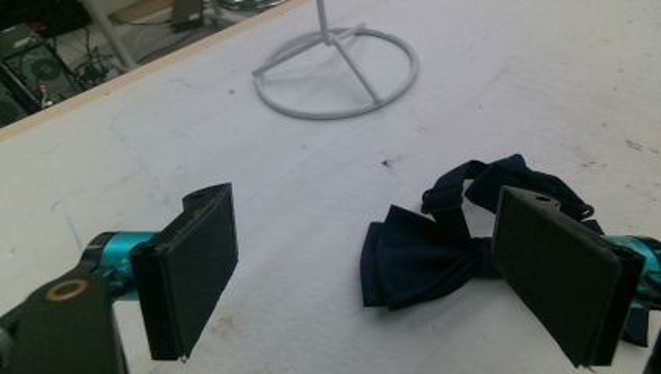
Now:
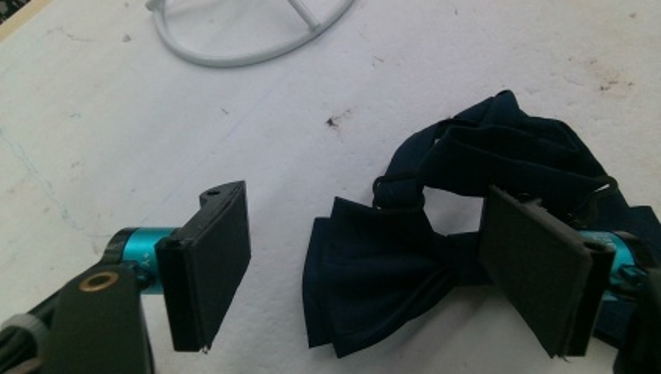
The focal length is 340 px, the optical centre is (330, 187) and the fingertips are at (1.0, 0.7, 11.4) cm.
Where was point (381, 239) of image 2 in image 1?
[424, 235]
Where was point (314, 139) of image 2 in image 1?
[371, 172]
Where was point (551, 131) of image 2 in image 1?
[548, 180]
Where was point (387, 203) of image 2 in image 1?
[433, 206]
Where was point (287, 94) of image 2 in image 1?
[353, 141]
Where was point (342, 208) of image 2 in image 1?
[395, 212]
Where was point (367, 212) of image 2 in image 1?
[415, 215]
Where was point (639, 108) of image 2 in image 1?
[611, 180]
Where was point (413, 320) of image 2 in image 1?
[444, 299]
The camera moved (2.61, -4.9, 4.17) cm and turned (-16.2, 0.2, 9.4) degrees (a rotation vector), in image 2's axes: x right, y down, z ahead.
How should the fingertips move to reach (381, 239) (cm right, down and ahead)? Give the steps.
Same point in image 1: (424, 235)
Lens distortion: small
Without the rotation = (424, 235) rotated by (16.2, -0.2, -9.4) degrees = (422, 123)
Shift in y = 123 - 239 = -116 px
Pixels from centre = 123 - 187 = -64 px
Depth = (focal length · move down - pixels from centre · move ahead) / shift = (340 · (-4.9) - (-64) · 4.17) / (-116) = (-1666 - (-266.88)) / (-116) = -1399.12 / (-116) = 12.1 cm
Right of the camera = (x - centre x) · depth / focal length = (381 - 330) · 12.1 / 340 = 1.8 cm
Down from the camera = (y - centre y) · depth / focal length = (239 - 187) · 12.1 / 340 = 1.9 cm
From the fingertips = (right, down, depth) - fingertips = (1.8, 1.9, 12.1) - (1.0, 0.7, 11.4) = (0.8, 1.2, 0.7) cm
Between the fingers? maybe
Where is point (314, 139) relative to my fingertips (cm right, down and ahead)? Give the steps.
Same point in image 1: (371, 172)
Lens distortion: small
Without the rotation = (371, 172) rotated by (16.2, -0.2, -9.4) degrees = (361, 65)
Shift in y = 65 - 139 = -74 px
Pixels from centre = 65 - 187 = -122 px
Depth = (focal length · move down - pixels from centre · move ahead) / shift = (340 · (-4.9) - (-122) · 4.17) / (-74) = (-1666 - (-508.74)) / (-74) = -1157.26 / (-74) = 15.6 cm
Right of the camera = (x - centre x) · depth / focal length = (314 - 330) · 15.6 / 340 = -0.7 cm
Down from the camera = (y - centre y) · depth / focal length = (139 - 187) · 15.6 / 340 = -2.2 cm
From the fingertips = (right, down, depth) - fingertips = (-0.7, -2.2, 15.6) - (1.0, 0.7, 11.4) = (-1.7, -2.9, 4.2) cm
Between the fingers? no
